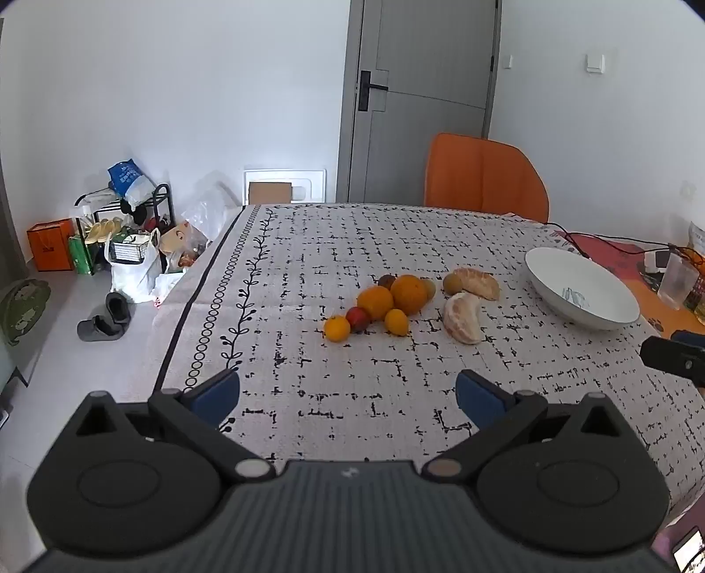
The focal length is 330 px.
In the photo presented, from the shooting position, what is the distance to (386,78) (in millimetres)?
1494

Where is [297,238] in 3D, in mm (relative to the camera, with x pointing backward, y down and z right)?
(-507, -89, -83)

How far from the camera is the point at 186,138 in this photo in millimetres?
1547

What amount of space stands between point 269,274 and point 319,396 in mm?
194

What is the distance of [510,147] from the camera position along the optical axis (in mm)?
931

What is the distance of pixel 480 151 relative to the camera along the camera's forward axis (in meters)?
0.923

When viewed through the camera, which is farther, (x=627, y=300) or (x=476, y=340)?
(x=627, y=300)

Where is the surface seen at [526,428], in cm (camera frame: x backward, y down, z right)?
(-7.1, 3.4, 4.5)

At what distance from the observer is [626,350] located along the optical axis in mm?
322

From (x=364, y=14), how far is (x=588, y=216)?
1.486 m

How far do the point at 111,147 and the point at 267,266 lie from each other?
191.0 centimetres

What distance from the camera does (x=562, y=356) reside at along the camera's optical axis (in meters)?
0.312

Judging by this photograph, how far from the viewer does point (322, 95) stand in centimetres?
153.0

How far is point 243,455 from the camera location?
62 millimetres

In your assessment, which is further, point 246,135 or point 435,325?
point 246,135

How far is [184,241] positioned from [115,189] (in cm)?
52.3

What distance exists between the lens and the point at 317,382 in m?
0.269

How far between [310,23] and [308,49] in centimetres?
16.1

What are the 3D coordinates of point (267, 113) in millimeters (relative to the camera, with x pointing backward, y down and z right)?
(-1550, -988, -448)

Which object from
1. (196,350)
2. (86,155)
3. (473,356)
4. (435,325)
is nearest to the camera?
(196,350)

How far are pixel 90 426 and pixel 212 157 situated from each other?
1.915 metres

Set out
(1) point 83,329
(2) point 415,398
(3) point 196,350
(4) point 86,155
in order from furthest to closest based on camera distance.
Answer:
(4) point 86,155 > (1) point 83,329 > (3) point 196,350 > (2) point 415,398

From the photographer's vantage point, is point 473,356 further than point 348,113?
No
